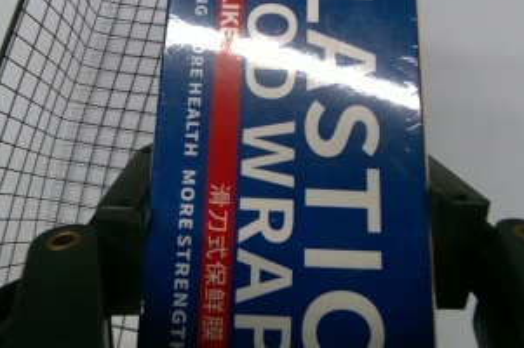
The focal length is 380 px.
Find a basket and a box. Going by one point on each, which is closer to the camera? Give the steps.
Basket: at (63, 126), depth: about 25.2 cm
Box: at (288, 258), depth: about 5.9 cm
Depths: 5.9 < 25.2
Closer: box
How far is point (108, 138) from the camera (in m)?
0.244
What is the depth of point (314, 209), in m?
0.060
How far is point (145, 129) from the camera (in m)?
0.242
